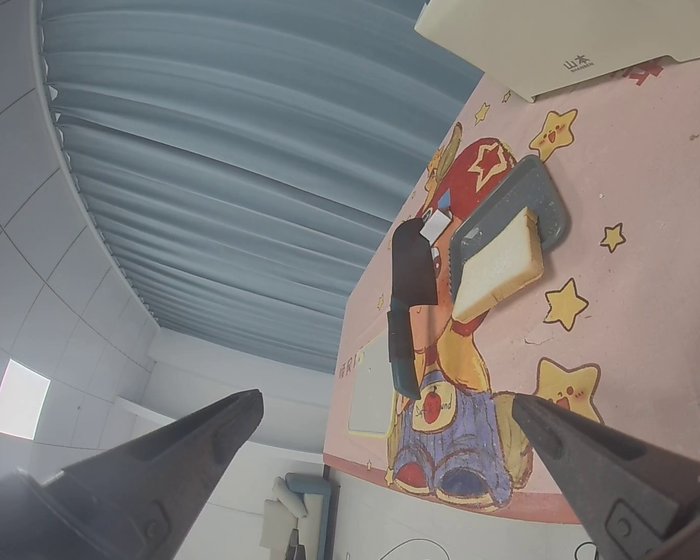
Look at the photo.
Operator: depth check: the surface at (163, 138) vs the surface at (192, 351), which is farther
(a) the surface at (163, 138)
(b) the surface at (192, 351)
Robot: b
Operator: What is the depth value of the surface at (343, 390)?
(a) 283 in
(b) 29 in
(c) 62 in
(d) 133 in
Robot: b
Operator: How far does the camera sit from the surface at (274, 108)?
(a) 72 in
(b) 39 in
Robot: b
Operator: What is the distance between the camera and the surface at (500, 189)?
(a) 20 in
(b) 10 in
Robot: b
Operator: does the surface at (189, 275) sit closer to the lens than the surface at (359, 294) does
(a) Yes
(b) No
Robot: b
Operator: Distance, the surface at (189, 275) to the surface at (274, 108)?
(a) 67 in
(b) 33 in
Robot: a
